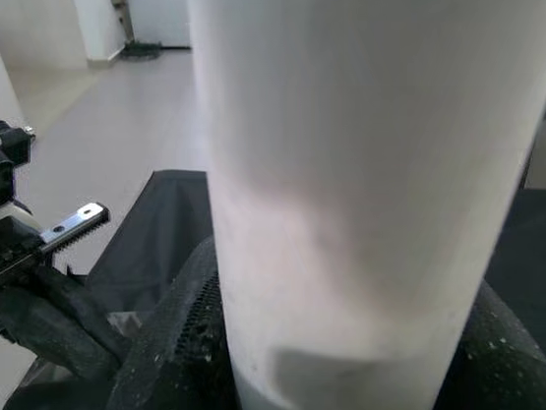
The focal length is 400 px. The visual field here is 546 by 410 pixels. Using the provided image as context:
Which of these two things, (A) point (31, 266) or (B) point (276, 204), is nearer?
(B) point (276, 204)

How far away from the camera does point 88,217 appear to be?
0.643 feet

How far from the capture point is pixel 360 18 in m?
0.04

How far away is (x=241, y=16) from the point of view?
0.137 feet

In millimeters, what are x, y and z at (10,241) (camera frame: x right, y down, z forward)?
(-114, 16, 175)

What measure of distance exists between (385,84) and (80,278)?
7.33 inches

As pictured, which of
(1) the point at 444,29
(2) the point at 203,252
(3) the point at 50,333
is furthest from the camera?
(3) the point at 50,333

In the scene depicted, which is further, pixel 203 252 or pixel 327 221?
pixel 203 252

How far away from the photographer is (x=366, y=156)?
0.145 feet

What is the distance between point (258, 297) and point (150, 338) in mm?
20

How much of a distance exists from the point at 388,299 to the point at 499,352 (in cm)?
2.2

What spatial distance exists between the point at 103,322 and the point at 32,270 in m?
0.04

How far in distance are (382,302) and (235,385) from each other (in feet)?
0.09

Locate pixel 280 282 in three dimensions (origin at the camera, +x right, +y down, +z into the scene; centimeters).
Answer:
(0.1, 1.0, 5.3)

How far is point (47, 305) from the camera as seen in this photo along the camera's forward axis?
175mm

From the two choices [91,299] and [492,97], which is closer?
[492,97]

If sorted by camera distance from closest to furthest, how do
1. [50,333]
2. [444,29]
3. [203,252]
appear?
[444,29], [203,252], [50,333]

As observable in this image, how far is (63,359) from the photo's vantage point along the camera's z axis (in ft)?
0.55

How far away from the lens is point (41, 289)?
177mm

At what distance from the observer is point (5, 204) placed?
17.6 centimetres

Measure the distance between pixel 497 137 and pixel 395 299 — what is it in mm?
24

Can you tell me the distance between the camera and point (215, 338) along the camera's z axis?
61 millimetres

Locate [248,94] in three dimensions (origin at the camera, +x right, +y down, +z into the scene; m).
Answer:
(-0.003, -0.013, 0.045)
